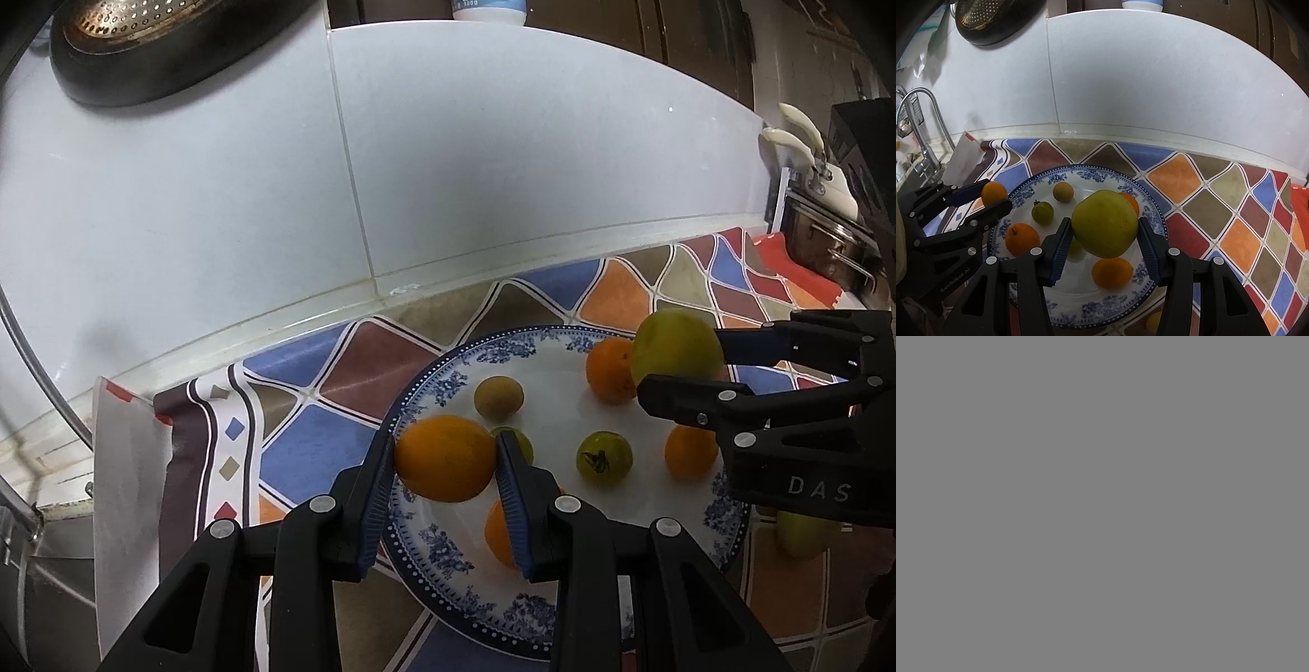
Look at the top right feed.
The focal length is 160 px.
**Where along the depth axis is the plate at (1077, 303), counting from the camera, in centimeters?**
11.5

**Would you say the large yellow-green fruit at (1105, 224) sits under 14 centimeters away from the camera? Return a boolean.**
True

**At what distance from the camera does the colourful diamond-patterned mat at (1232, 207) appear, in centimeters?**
19.3

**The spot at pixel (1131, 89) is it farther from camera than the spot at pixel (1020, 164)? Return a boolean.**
False

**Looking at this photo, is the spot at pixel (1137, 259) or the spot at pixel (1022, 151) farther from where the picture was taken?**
spot at pixel (1022, 151)

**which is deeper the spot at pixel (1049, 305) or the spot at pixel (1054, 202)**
spot at pixel (1054, 202)

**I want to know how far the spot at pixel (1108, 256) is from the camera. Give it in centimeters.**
9.8

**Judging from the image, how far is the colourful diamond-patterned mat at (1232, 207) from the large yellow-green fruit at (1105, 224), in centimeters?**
22.9

